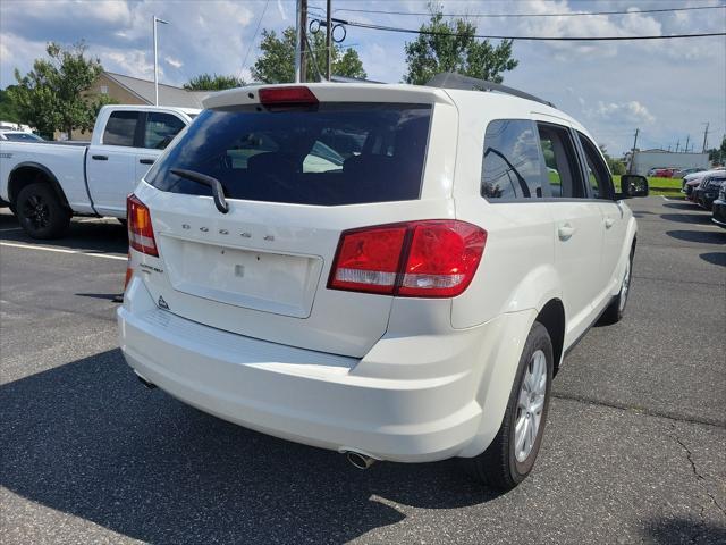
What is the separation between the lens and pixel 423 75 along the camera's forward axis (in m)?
31.1

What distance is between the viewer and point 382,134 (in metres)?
2.21

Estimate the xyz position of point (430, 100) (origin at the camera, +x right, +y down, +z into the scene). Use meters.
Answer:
(0.26, -0.66, 2.20)

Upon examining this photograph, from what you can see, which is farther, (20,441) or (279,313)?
(20,441)

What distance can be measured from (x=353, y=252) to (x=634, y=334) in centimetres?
390

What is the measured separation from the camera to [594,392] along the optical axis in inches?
147

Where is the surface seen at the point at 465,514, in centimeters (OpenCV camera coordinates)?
(44, 103, 244)

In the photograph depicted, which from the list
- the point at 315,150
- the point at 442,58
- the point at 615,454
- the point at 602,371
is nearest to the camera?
the point at 315,150

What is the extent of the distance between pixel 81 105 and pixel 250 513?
3813 centimetres

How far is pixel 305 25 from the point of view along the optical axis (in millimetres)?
18438

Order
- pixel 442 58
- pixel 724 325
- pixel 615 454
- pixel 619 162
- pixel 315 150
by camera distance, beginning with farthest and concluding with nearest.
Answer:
pixel 619 162
pixel 442 58
pixel 724 325
pixel 615 454
pixel 315 150

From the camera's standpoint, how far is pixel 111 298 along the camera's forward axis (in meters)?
5.67

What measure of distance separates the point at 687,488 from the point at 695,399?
1.18 m

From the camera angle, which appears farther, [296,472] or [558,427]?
[558,427]

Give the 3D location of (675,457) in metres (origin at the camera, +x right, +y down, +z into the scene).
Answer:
(1.61, 0.95, 2.94)

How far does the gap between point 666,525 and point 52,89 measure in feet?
129

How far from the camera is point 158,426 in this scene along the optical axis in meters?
3.11

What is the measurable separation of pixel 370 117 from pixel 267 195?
0.51 meters

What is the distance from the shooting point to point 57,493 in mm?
2520

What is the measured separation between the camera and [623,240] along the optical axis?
4.58 meters

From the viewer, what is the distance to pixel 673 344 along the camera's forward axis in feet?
15.6

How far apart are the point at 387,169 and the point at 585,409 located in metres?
2.21

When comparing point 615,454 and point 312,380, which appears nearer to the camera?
point 312,380
